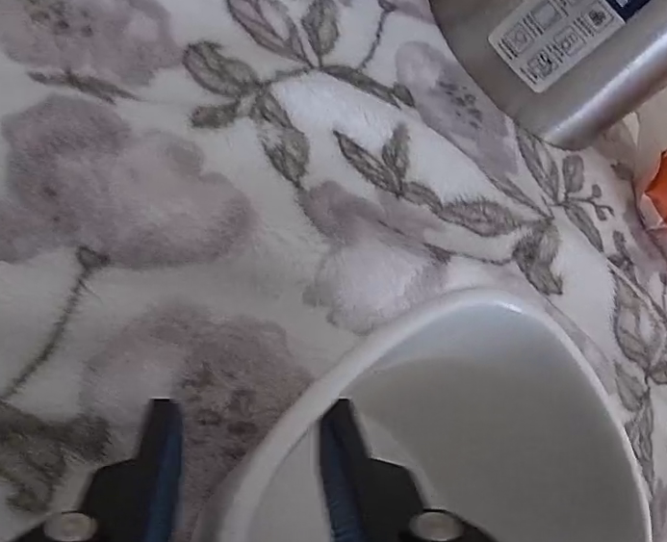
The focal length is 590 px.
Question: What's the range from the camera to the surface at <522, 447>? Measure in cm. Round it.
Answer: 15 centimetres.

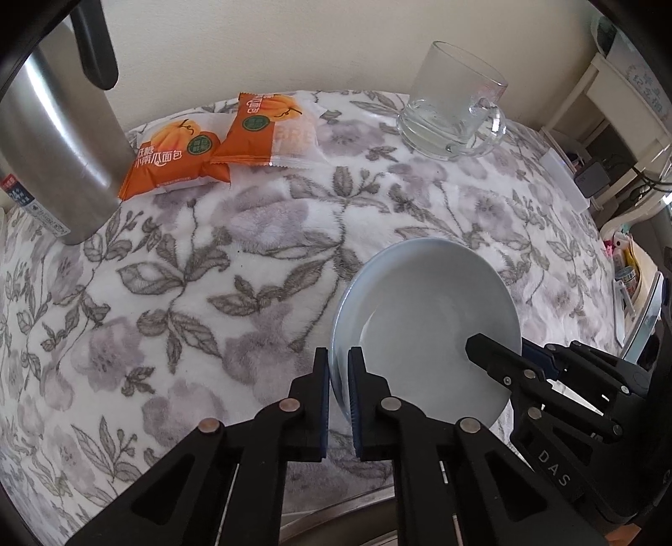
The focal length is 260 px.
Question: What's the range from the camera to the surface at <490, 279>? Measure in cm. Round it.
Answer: 13 centimetres.

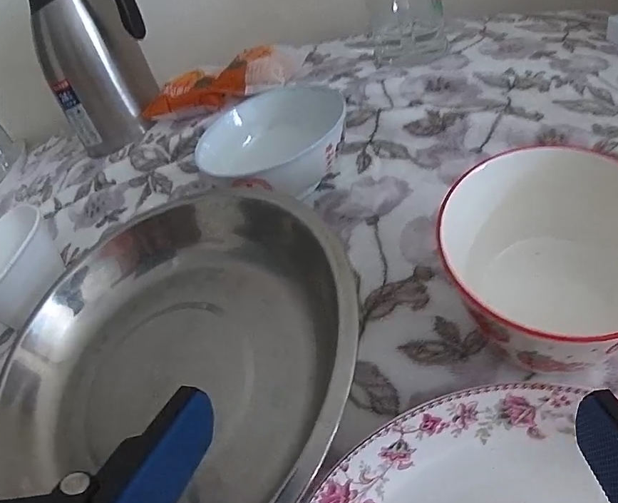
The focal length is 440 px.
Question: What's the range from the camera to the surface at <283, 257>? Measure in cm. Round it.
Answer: 23 centimetres.

